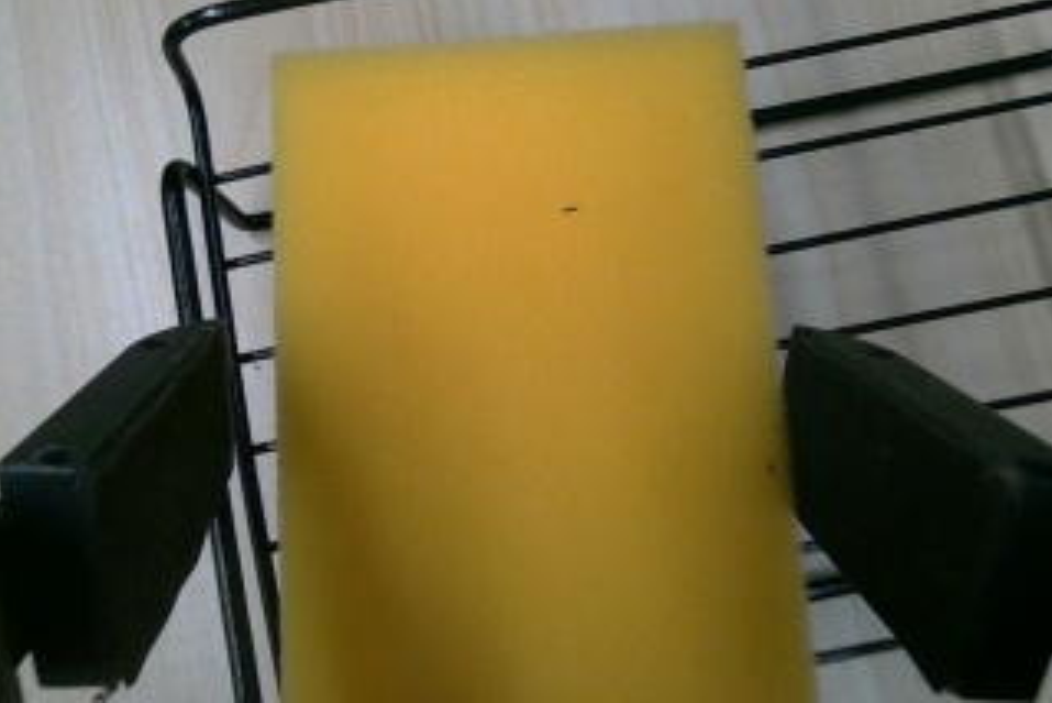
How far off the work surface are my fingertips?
5.4 cm
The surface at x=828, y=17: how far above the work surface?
0.0 cm
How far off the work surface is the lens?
16.7 cm
